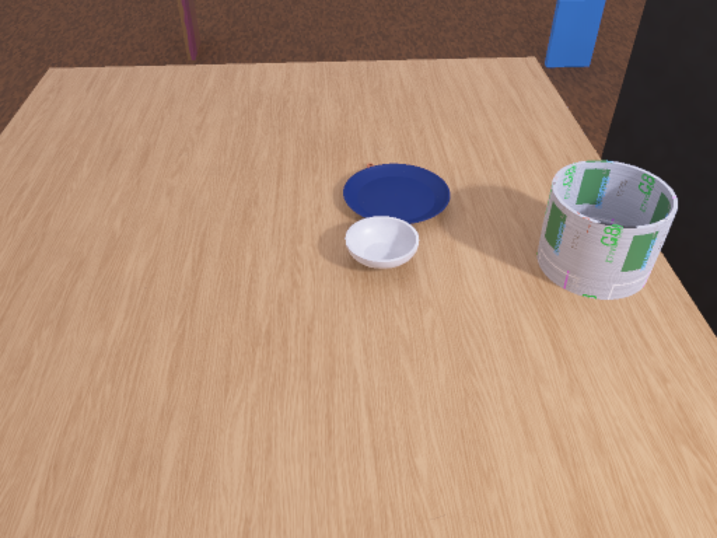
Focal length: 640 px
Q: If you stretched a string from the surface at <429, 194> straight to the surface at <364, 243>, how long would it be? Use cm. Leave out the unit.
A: 14.4
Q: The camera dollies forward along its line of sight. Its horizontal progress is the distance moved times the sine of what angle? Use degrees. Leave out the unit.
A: 49
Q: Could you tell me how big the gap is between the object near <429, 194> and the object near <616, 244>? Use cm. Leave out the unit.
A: 12.9
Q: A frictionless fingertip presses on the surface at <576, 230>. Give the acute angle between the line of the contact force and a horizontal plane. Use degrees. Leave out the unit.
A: 0
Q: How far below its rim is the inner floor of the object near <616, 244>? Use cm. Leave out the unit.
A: 9.9
